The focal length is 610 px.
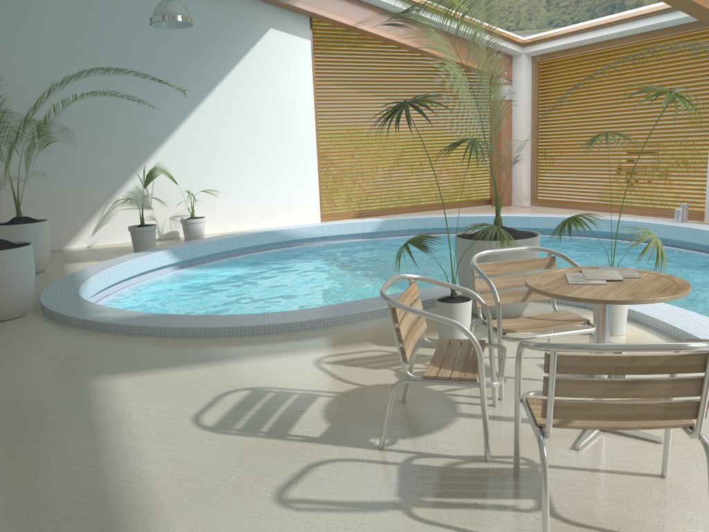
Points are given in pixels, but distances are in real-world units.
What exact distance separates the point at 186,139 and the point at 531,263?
7838mm

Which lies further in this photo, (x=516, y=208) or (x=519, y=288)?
(x=516, y=208)

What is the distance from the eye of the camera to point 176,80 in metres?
9.98

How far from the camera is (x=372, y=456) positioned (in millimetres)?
2781

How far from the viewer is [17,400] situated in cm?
362

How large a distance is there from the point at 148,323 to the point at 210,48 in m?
6.71

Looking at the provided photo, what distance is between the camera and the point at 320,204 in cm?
1163

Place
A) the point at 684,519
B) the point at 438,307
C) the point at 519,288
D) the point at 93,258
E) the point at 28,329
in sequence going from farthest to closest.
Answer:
the point at 93,258 > the point at 28,329 > the point at 519,288 > the point at 438,307 > the point at 684,519

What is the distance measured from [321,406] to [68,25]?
8.36m

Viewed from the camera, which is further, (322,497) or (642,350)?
(322,497)

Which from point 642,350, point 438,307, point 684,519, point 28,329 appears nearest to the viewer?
point 642,350

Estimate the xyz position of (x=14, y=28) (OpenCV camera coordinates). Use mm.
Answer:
(-4910, -3438, 8877)

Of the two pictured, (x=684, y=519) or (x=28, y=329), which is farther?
(x=28, y=329)

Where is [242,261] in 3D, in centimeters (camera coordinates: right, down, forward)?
(-171, -7, 938)

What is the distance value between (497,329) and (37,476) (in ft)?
7.60

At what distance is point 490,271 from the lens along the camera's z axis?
3.62 meters

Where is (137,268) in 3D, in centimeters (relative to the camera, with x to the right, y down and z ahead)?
(-284, 3, 803)

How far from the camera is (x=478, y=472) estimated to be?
2.60 m

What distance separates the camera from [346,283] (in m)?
7.52

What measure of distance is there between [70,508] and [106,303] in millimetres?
4915

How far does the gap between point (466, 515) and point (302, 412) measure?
3.95 feet

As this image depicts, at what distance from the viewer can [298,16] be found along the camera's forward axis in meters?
10.7

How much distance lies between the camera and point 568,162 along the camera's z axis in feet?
39.8
